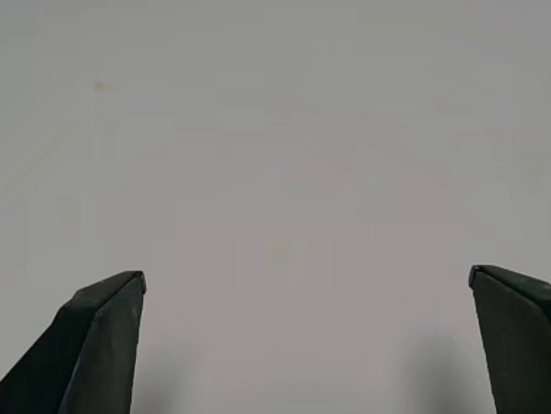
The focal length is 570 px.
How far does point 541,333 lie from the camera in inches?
3.73

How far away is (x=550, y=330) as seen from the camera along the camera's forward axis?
92 millimetres

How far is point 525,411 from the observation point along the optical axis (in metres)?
0.10

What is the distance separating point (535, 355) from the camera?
0.315 ft

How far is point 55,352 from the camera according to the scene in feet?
0.28

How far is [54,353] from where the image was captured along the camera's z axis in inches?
3.32
